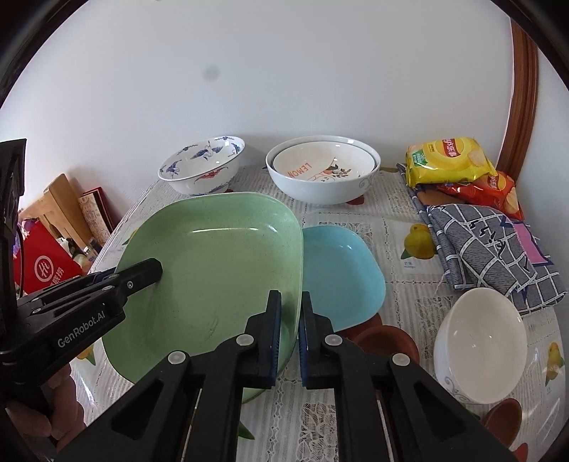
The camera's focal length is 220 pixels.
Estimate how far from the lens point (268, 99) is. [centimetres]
38.3 centimetres.
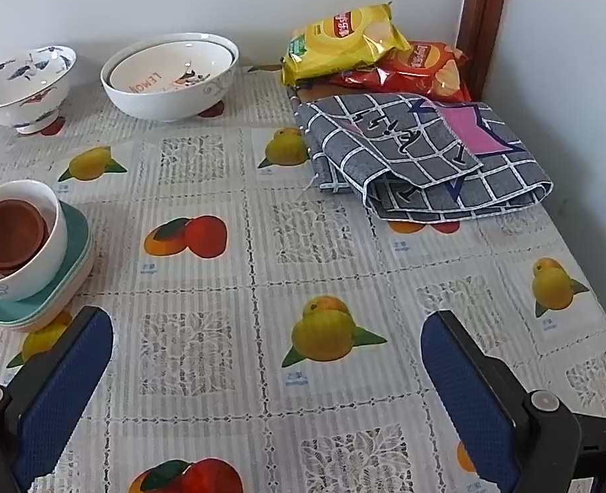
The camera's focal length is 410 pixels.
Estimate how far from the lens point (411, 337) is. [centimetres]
34.0 centimetres.
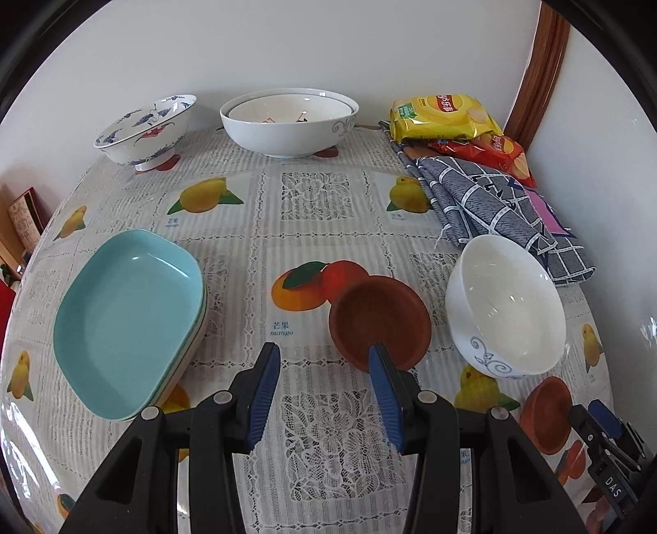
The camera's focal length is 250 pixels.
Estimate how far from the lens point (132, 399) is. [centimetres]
13.3 centimetres.
